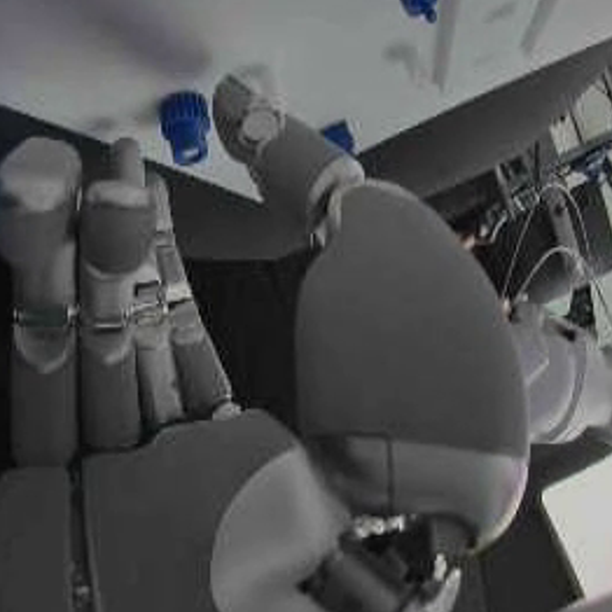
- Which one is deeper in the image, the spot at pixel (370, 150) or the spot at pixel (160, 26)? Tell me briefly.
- The spot at pixel (370, 150).
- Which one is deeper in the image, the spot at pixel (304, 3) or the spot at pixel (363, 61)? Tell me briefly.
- The spot at pixel (363, 61).
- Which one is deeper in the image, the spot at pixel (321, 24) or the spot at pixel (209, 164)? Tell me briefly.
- The spot at pixel (209, 164).
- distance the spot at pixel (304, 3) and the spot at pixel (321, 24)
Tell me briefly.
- About 1.4 centimetres apart.
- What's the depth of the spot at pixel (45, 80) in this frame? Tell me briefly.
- Close to 6.9 centimetres.
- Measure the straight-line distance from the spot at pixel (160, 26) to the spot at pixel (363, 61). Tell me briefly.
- It comes to 9.7 centimetres.
